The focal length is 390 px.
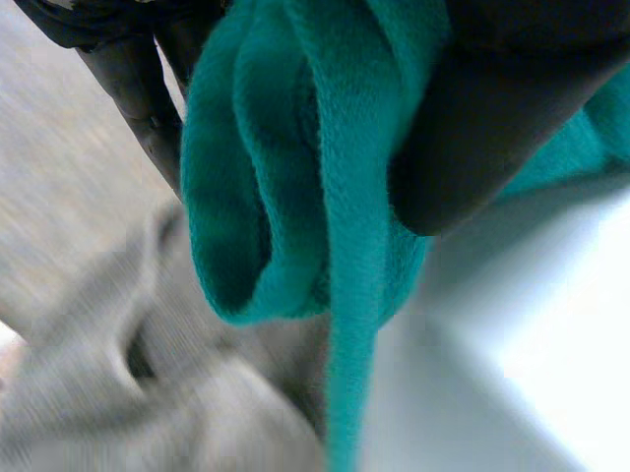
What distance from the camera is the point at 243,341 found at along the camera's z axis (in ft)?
0.745

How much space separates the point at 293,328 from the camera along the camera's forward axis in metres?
0.230

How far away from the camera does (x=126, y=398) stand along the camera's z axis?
0.714 ft

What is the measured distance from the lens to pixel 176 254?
25.6cm

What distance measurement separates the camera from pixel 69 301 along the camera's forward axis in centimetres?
24.8

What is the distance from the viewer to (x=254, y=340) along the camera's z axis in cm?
22.7

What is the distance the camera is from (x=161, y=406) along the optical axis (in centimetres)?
21.2

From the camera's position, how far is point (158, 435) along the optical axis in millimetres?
203

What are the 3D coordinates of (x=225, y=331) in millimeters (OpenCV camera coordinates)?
(-54, 56, 232)

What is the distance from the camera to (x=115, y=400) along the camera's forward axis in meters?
0.218

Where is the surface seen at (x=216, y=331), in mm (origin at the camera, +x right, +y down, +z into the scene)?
(-60, 56, 232)

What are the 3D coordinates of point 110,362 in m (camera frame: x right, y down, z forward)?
(-0.120, 0.072, 0.224)
